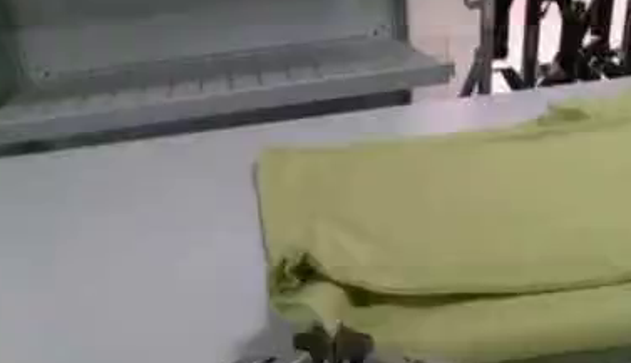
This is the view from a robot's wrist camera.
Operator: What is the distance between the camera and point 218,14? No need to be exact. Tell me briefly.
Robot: 1.31 meters, roughly.
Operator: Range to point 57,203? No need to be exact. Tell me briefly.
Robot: 0.44 meters from the camera.
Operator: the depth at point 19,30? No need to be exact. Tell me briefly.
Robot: Estimated at 1.25 meters.
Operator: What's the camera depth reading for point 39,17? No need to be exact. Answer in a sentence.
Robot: That's 1.25 meters.
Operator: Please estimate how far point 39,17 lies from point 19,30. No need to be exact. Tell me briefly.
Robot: About 0.06 meters apart.
